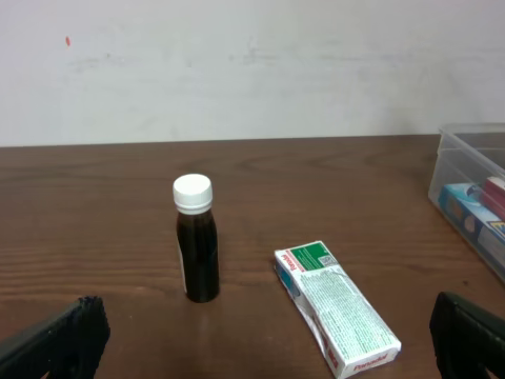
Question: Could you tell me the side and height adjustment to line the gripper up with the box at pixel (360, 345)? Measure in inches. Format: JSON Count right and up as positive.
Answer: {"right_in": 2.8, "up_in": -5.2}

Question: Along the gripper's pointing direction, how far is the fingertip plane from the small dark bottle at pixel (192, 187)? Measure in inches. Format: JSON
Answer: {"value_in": 6.4}

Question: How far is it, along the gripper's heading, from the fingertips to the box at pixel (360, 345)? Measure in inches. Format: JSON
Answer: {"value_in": 3.8}

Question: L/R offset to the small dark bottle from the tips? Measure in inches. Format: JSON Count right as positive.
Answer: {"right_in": -2.0}

